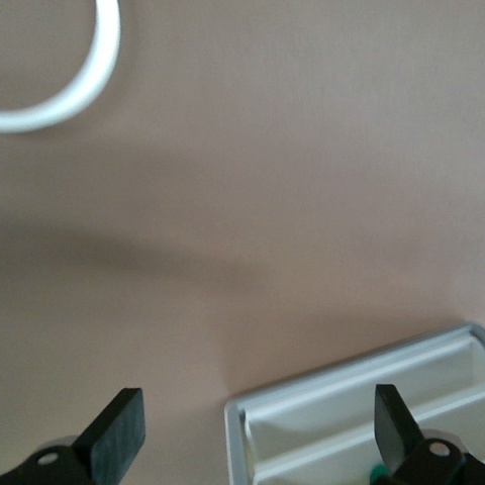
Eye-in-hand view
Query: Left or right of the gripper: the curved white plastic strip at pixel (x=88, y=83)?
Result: Left.
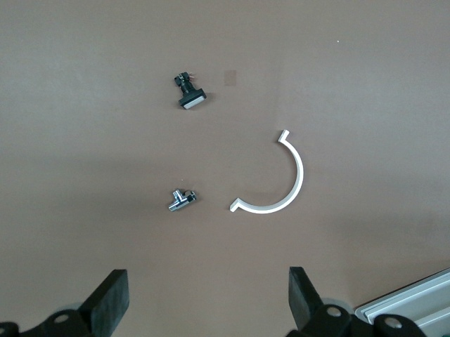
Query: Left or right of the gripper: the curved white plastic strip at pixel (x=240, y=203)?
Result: Right.
